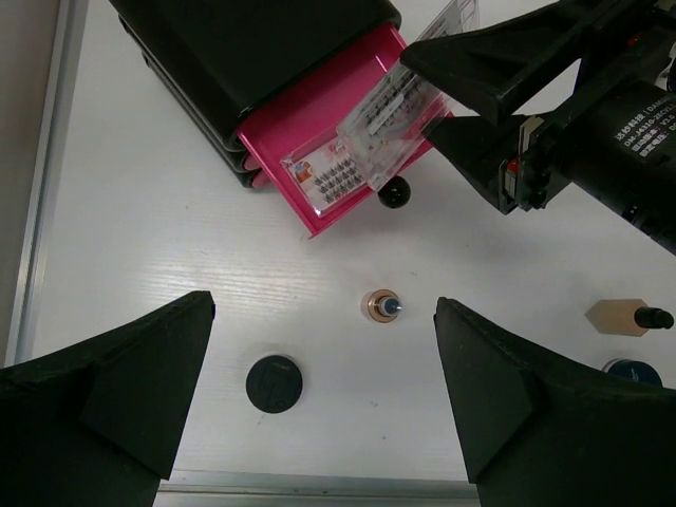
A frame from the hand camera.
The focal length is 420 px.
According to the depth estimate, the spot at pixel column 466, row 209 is 52 centimeters from the camera.
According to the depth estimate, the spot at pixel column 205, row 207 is 49 centimeters from the camera.
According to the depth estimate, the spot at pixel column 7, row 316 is 47 centimeters from the camera.
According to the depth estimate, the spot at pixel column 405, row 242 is 51 centimeters from the camera.
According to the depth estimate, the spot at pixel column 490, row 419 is 10 centimeters from the camera.
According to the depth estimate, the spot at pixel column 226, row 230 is 49 centimeters from the camera.
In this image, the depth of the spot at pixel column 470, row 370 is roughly 11 centimeters.
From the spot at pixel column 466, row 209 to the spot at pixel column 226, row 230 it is 30 centimeters.
